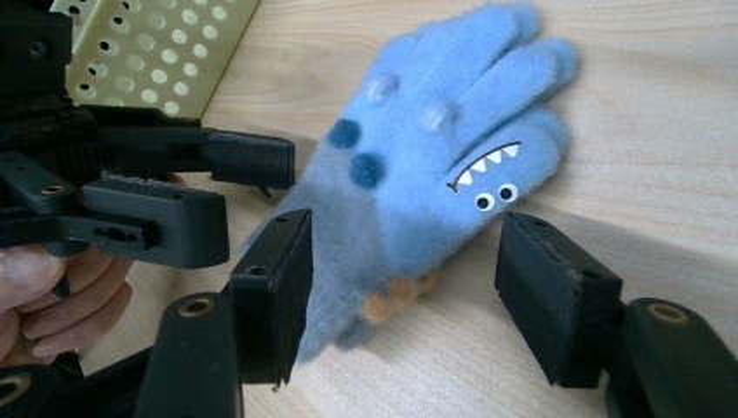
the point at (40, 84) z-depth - 16.2 cm
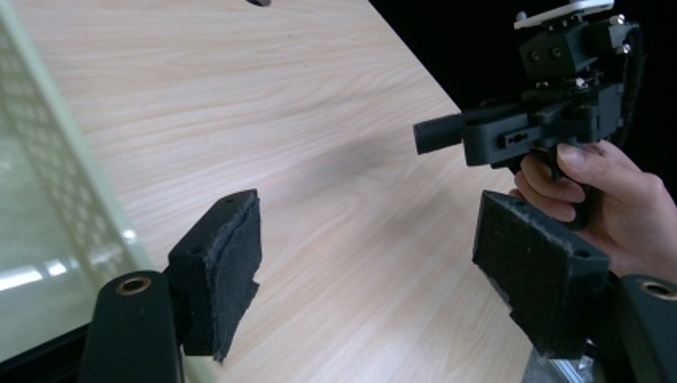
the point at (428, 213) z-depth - 38.0 cm
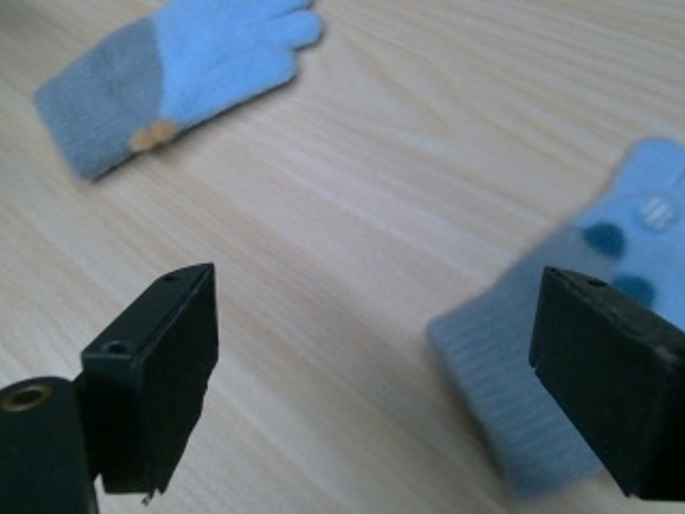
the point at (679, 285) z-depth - 14.0 cm
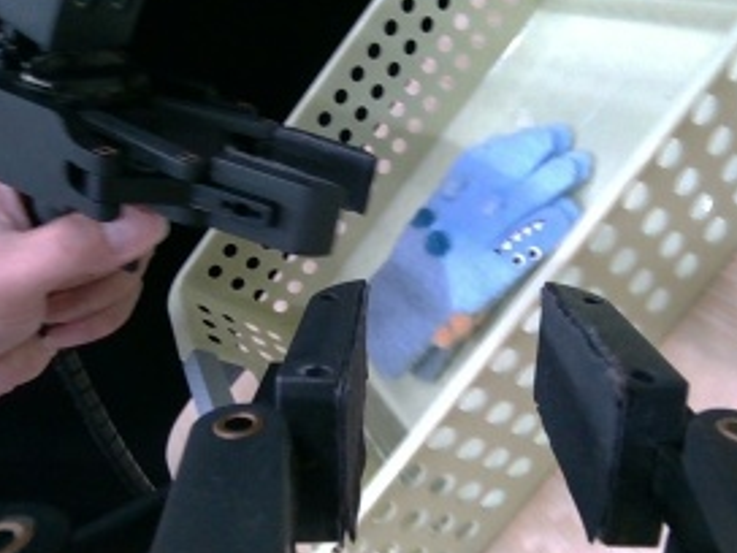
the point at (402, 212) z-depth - 34.9 cm
